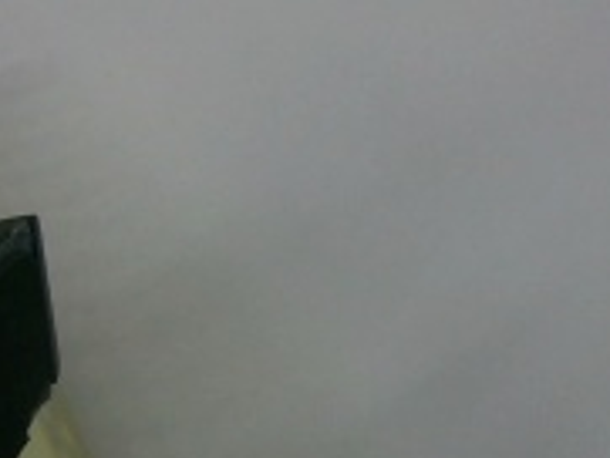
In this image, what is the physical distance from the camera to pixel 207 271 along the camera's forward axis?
0.23 meters

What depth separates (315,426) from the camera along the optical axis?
0.19 metres

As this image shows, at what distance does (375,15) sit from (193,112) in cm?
8.1

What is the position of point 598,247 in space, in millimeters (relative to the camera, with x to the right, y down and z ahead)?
(87, 5, 212)

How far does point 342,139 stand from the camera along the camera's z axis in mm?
248

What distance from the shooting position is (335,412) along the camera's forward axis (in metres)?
0.20

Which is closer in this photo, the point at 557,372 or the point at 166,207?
the point at 557,372

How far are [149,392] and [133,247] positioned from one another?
49 mm

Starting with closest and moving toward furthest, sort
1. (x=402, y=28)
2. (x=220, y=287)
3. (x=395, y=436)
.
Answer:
(x=395, y=436)
(x=220, y=287)
(x=402, y=28)

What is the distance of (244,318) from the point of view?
0.703 feet

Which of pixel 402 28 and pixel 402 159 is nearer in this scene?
pixel 402 159

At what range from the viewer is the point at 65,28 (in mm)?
299

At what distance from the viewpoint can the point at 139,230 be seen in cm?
23.7

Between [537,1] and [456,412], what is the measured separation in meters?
0.17

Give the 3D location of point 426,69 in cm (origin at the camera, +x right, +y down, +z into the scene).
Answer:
(4.4, -5.8, 26.1)

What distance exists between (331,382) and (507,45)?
0.467 ft

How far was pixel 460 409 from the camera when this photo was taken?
7.52 inches

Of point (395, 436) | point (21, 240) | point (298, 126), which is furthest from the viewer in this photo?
point (298, 126)

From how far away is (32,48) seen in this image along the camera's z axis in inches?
11.58

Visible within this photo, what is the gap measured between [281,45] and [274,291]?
10.7 centimetres

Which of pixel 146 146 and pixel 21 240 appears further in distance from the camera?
pixel 146 146

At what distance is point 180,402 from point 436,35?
16.1 cm

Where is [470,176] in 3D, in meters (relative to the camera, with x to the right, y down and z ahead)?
(0.053, -0.017, 0.232)
